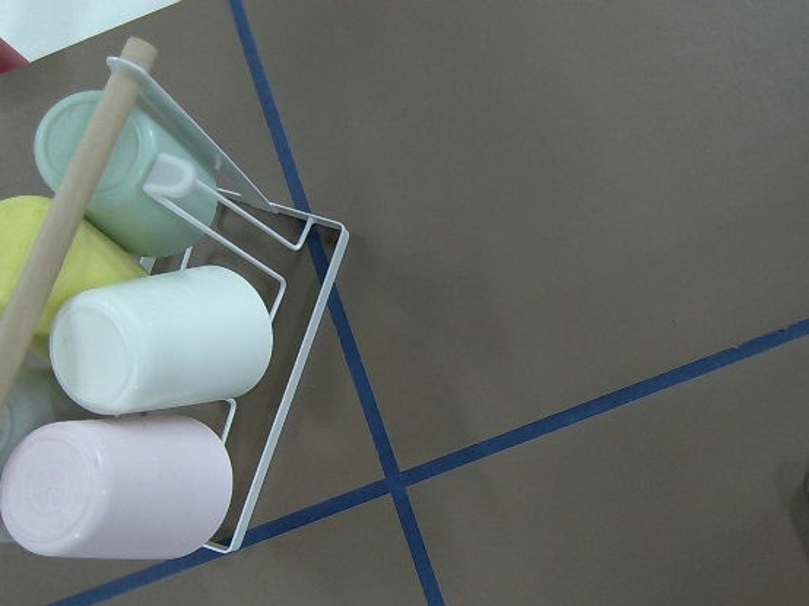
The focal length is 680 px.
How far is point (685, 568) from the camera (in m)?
0.41
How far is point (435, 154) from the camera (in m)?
0.48
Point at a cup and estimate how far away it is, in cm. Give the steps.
Pixel: (95, 488)
Edges: (116, 419), (116, 557)
Size in the image = 557 − 419 = 138 px
Physical size ≈ 6.2 cm
Depth = focal length × physical size ÷ size in the image = 680 × 6.2 ÷ 138 = 30.6 cm
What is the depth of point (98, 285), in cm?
33.3
